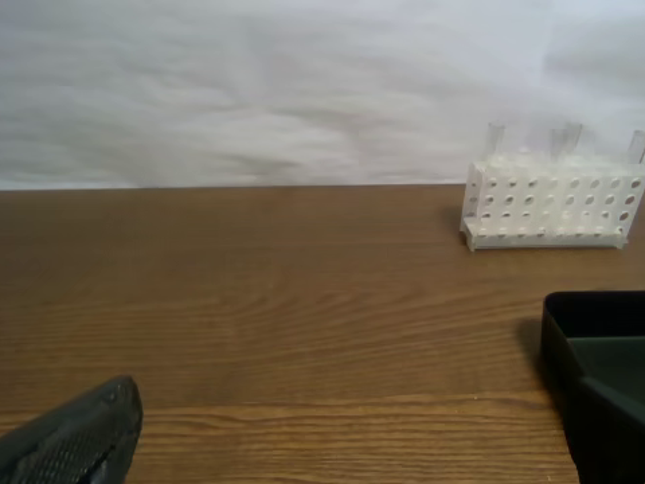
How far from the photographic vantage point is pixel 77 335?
377 mm

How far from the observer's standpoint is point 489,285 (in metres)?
0.417

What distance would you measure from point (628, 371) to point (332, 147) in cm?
43.6

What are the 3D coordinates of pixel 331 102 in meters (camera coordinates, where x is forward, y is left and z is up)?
(0.578, -0.013, 0.185)

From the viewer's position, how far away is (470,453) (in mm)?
266

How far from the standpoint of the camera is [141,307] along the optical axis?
0.408 meters

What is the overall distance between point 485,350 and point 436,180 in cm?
34.9

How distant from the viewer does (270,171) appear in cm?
63.2

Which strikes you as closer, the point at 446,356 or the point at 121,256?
the point at 446,356

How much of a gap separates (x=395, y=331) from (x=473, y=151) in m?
0.359

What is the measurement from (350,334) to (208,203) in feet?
1.035

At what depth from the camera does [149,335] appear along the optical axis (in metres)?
0.375

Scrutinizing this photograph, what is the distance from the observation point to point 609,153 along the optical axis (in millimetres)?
615

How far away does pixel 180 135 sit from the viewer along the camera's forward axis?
0.604 m

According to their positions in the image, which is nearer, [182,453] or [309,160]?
[182,453]

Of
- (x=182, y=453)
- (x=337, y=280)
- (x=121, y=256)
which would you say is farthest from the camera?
(x=121, y=256)

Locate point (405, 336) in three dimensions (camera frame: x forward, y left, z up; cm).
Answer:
(36.0, -7.0, -7.9)

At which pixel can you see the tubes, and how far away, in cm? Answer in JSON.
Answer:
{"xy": [565, 137], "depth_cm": 60.2}
